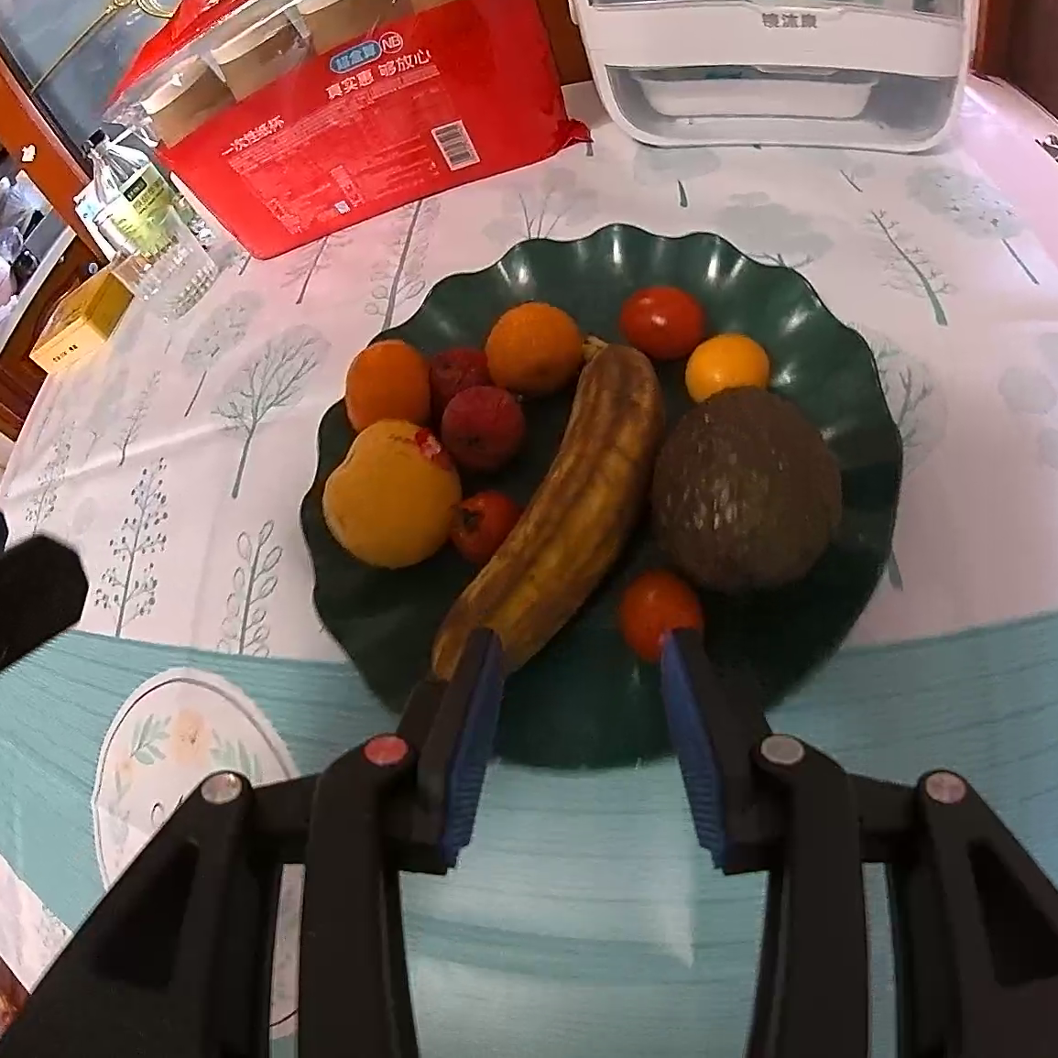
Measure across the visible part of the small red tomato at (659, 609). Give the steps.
True size: about 2.7 cm
Edge pixels: (623, 636), (691, 588)
Size in pixels = sqrt((691 - 623)^2 + (636 - 588)^2) = 83 px
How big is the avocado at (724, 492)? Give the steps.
True size: about 5.9 cm
Edge pixels: (650, 496), (842, 486)
Size in pixels = sqrt((842 - 650)^2 + (496 - 486)^2) = 192 px
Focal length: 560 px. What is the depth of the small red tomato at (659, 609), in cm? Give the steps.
Depth = focal length * true size / size in pixels = 560 * 2.7 / 83 = 18.2 cm
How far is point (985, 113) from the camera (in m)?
0.304
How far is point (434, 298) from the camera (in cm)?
26.2
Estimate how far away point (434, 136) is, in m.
0.314
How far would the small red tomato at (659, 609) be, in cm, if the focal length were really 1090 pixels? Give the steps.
Depth = focal length * true size / size in pixels = 1090 * 2.7 / 83 = 35.5 cm
